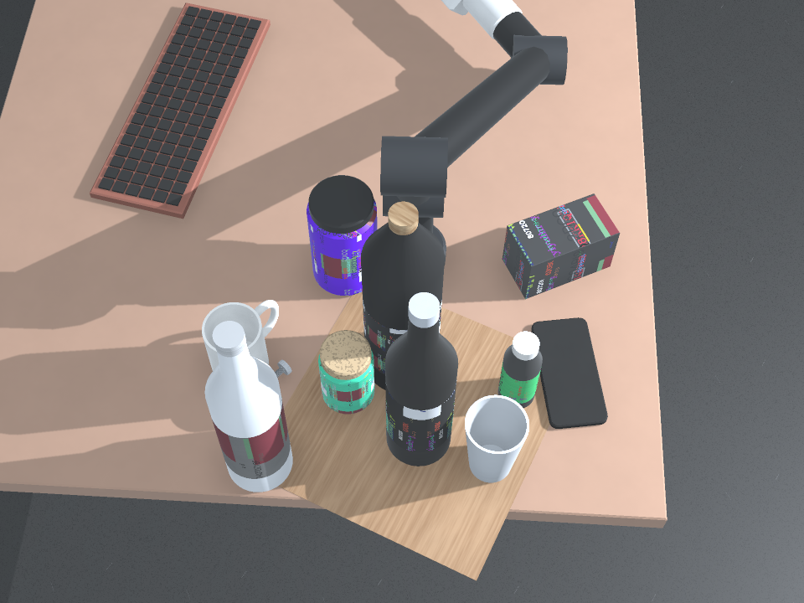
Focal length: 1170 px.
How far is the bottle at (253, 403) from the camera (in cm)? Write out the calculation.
Physical size ≈ 7.3 cm
Opposite edges: (211, 416), (280, 395)
Size in the image = √((280 - 211)² + (416 - 395)²) = 72 px
Depth = focal length × physical size / size in the image = 1170 × 7.3 / 72 = 118.6 cm
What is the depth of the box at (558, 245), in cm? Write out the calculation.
Physical size ≈ 14.2 cm
Opposite edges: (507, 266), (614, 224)
Size in the image = √((614 - 507)² + (266 - 224)²) = 115 px
Depth = focal length × physical size / size in the image = 1170 × 14.2 / 115 = 144.5 cm
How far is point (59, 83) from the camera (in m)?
1.65
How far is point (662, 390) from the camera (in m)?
2.30
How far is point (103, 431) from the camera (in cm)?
137.2
